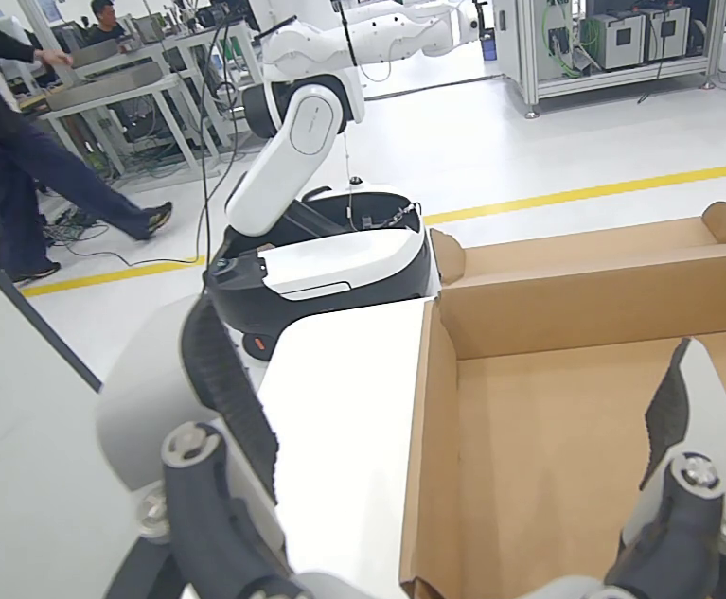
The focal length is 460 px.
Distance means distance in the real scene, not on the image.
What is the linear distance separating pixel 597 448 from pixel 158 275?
2355mm

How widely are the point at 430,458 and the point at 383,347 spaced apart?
17.6 centimetres

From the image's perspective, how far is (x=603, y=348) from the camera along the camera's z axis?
0.337 metres

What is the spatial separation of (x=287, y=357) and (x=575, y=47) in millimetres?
2999

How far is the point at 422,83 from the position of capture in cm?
375.5

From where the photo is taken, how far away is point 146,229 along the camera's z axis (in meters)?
2.646

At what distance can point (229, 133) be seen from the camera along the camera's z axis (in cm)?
368.9

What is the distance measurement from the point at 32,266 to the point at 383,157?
2005 mm

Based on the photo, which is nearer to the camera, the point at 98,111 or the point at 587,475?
the point at 587,475

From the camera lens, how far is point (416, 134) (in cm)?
291.3

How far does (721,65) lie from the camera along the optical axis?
257.8cm

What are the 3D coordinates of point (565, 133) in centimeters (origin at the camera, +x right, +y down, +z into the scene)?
(112.1, -93.3, 240.3)

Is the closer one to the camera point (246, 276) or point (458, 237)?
point (246, 276)

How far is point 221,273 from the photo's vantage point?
1.437 m

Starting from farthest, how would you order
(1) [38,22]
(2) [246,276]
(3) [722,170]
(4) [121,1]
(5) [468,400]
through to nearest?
1. (4) [121,1]
2. (1) [38,22]
3. (3) [722,170]
4. (2) [246,276]
5. (5) [468,400]

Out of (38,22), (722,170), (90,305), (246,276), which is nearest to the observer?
(246,276)

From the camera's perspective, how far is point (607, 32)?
242.2cm

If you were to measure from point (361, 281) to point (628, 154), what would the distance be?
5.376 ft

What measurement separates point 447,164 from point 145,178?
2.251 metres

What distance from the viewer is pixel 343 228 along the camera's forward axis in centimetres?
155.7

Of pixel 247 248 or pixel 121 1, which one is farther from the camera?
pixel 121 1

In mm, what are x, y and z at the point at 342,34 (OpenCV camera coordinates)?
(-44, -563, 993)

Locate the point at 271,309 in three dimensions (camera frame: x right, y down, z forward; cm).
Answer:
(-26.5, 3.2, 139.3)
